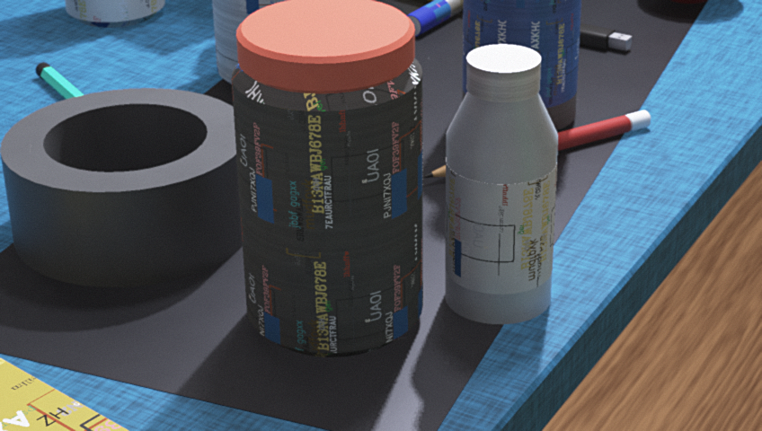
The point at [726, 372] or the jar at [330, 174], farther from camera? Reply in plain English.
Of the point at [726, 372] and the jar at [330, 174], the one farther from the camera is the point at [726, 372].

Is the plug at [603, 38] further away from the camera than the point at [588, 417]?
No.

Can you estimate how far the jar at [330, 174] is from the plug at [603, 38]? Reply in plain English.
The plug at [603, 38] and the jar at [330, 174] sit about 0.382 m from each other.

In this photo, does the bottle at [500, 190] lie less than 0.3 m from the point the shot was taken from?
No.

